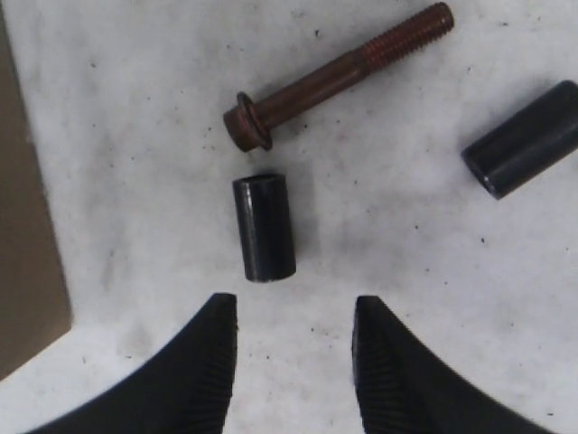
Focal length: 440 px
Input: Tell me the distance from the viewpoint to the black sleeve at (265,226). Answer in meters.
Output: Relative to the camera, the black sleeve at (265,226) sits at a depth of 0.143 meters.
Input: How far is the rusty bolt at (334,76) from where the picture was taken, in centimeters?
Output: The rusty bolt at (334,76) appears at a camera distance of 13.6 centimeters.
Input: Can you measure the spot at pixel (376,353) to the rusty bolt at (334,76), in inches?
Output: The distance of the spot at pixel (376,353) from the rusty bolt at (334,76) is about 3.2 inches.
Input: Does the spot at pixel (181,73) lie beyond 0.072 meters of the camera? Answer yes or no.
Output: Yes.
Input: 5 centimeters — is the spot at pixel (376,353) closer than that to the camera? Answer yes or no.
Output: No.
